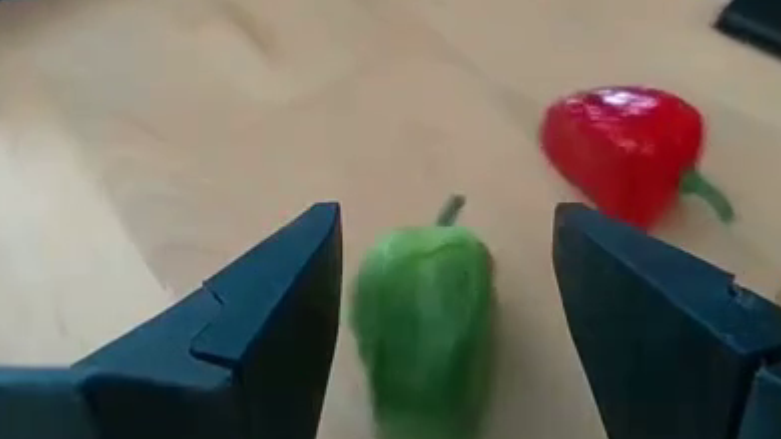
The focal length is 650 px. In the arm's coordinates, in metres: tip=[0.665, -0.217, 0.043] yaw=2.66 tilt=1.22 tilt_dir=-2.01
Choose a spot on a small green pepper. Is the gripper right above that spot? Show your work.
Small green pepper: pixel (423, 317)
Where the gripper would land: (455, 243)
Error right in the image ≈ -0.006 m
Error up in the image ≈ -0.015 m
Image right, in the arm's axes = (cos(yaw), sin(yaw)) = (cos(2.66), sin(2.66)) = (-0.886, 0.463)
Image up, in the arm's axes = (-sin(yaw), cos(yaw)) = (-0.463, -0.886)
Move = error right × image right + error up × image up = -0.006 × (-0.886, 0.463) + (-0.015) × (-0.463, -0.886) = (0.012, 0.011) m
Target = tip + move = (0.665, -0.217) + (0.012, 0.011) = (0.677, -0.206) m
Length of the move = √(0.012² + 0.011²) = 0.016 m
Lined up (within 0.02 m)? 0.016 < 0.02, so yes
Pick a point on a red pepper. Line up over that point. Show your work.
Red pepper: pixel (627, 149)
Where the gripper would land: (455, 243)
Error right in the image ≈ 0.036 m
Error up in the image ≈ 0.026 m
Image right, in the arm's axes = (cos(yaw), sin(yaw)) = (cos(2.66), sin(2.66)) = (-0.886, 0.463)
Image up, in the arm's axes = (-sin(yaw), cos(yaw)) = (-0.463, -0.886)
Move = error right × image right + error up × image up = 0.036 × (-0.886, 0.463) + 0.026 × (-0.463, -0.886) = (-0.044, -0.006) m
Target = tip + move = (0.665, -0.217) + (-0.044, -0.006) = (0.621, -0.223) m
Length of the move = √((-0.044)² + (-0.006)²) = 0.044 m
Lined up already (within 0.02 m)? 0.044 ≥ 0.02, so no
